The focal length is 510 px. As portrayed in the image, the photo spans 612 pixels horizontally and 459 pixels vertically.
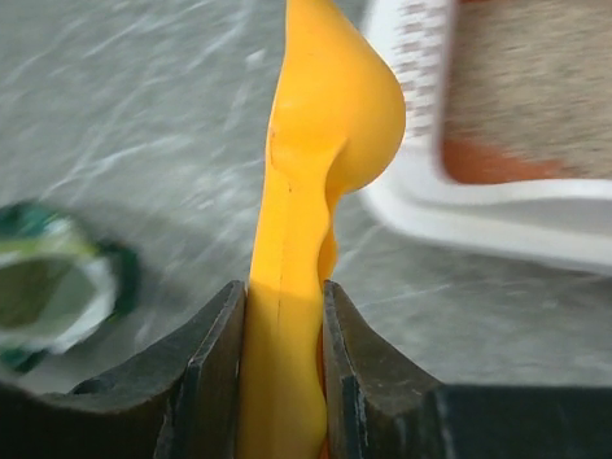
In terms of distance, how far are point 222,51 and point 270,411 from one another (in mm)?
481

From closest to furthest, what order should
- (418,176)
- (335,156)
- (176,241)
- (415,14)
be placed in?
(335,156), (418,176), (415,14), (176,241)

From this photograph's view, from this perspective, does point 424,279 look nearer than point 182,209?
Yes

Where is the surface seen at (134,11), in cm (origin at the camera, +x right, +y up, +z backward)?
(-19.2, 24.4, -56.3)

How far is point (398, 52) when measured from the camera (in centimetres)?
38.1

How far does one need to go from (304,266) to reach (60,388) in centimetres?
46.0

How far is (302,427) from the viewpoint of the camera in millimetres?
118

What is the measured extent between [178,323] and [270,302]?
38.2 cm

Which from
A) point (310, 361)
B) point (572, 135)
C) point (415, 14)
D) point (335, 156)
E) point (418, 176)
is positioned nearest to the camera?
point (310, 361)

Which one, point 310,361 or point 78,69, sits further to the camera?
point 78,69

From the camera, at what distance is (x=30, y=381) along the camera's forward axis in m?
0.510

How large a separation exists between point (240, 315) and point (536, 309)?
0.383m

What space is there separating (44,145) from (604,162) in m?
0.557

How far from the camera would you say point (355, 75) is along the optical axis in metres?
0.173

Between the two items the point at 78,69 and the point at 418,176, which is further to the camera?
the point at 78,69

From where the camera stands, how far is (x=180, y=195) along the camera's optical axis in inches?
20.27

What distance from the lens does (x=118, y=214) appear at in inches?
20.61

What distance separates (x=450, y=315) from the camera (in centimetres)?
44.9

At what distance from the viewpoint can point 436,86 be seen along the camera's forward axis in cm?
38.0

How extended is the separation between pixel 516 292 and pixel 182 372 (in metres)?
0.417

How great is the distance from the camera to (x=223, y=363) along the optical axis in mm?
101

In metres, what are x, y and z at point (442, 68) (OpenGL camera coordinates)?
(0.103, 0.122, -0.385)

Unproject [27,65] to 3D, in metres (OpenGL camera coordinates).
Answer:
(-0.319, 0.188, -0.576)
